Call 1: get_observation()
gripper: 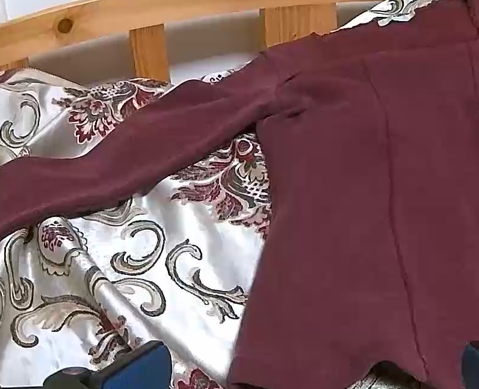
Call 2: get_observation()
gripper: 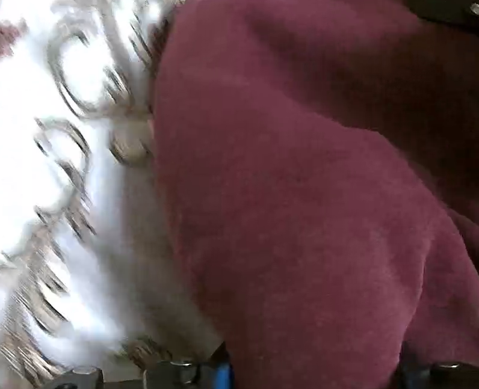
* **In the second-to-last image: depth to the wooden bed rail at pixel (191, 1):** 56.4 centimeters.
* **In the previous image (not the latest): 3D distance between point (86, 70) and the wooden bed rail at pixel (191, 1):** 16.4 centimeters.
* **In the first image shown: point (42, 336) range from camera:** 29.2 centimeters.
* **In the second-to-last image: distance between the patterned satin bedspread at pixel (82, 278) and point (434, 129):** 34.5 centimeters.
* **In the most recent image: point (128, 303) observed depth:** 19.2 centimeters.
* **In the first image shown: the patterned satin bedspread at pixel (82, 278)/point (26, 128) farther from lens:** Point (26, 128).
